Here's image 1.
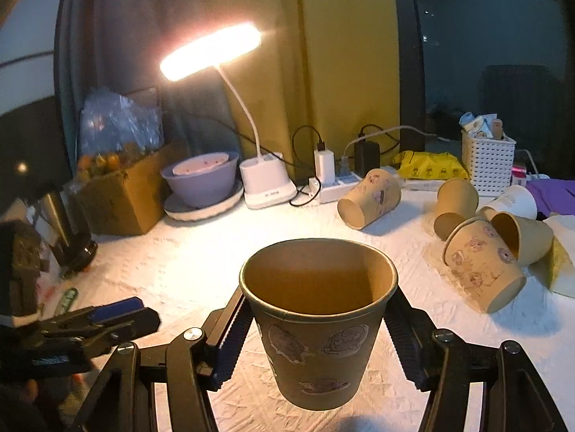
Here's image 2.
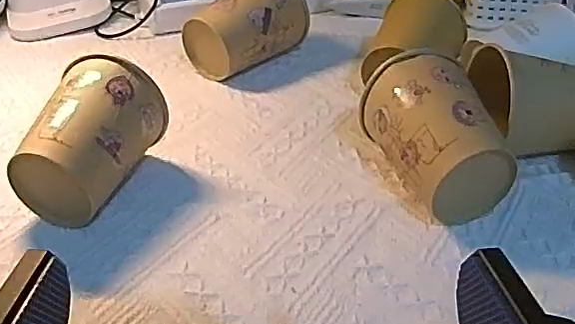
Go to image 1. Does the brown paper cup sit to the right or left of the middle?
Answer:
Right.
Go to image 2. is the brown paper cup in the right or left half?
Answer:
Left.
